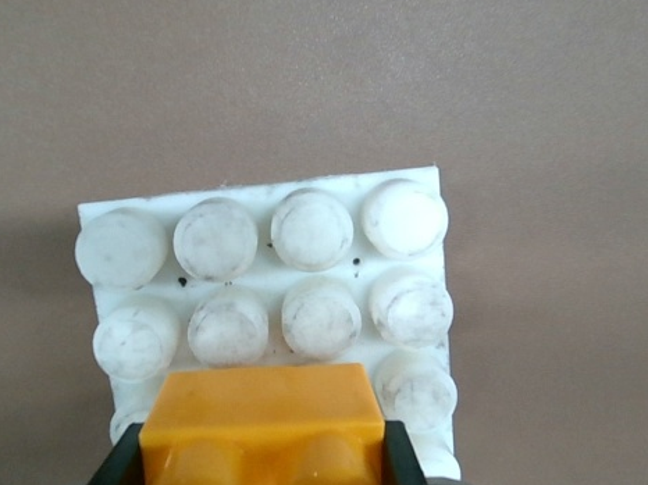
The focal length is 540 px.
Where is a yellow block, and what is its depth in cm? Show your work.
Pixel: (260, 450)
Edge pixels: (145, 470), (384, 463)
Span in the image = √((384 − 145)² + (470 − 463)²) = 239 px
Actual span ≈ 6.1 cm
Distance from the camera = focal length × actual span ÷ span in the image = 540 × 6.1 ÷ 239 = 13.8 cm
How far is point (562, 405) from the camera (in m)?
0.216
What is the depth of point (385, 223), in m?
0.177
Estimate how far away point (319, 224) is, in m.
0.173
